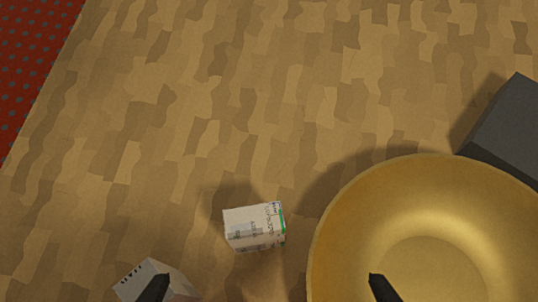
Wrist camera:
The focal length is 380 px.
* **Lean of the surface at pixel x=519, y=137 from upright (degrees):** 90 deg
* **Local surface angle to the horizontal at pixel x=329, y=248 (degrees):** 50 deg
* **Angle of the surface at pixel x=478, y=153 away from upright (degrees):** 0 deg
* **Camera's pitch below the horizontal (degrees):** 66 deg
